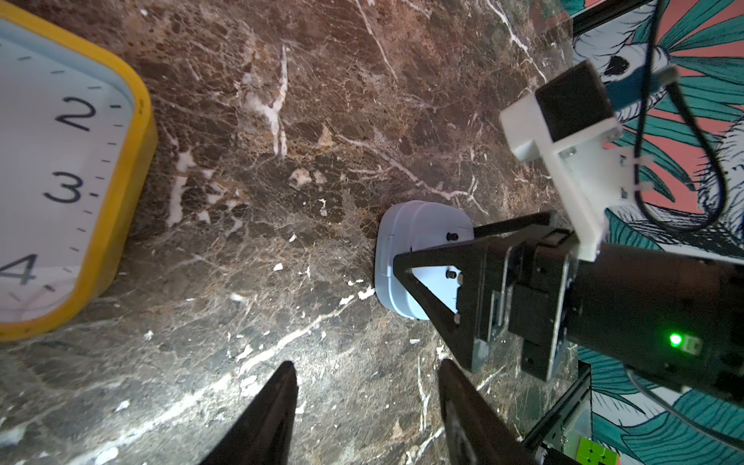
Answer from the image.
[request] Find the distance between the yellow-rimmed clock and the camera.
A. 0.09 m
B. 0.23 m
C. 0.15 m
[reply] A. 0.09 m
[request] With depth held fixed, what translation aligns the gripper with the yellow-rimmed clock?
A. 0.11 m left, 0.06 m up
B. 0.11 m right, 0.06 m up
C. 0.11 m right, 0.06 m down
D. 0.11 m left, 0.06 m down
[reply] A. 0.11 m left, 0.06 m up
